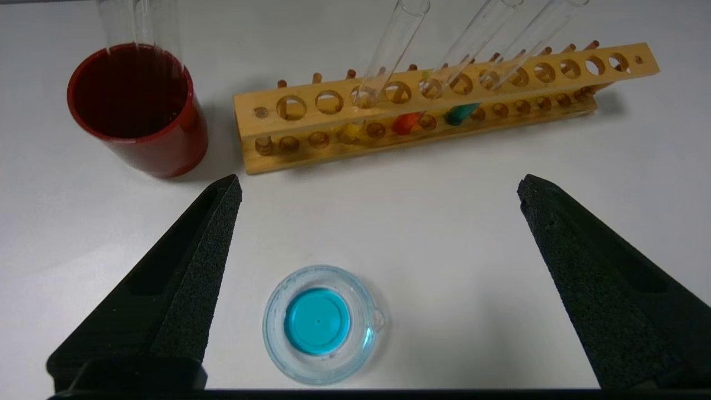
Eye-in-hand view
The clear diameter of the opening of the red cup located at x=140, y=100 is 73 millimetres.
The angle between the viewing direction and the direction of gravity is 19 degrees.
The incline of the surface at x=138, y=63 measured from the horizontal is 74 degrees.
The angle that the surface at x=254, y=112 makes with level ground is 5 degrees.
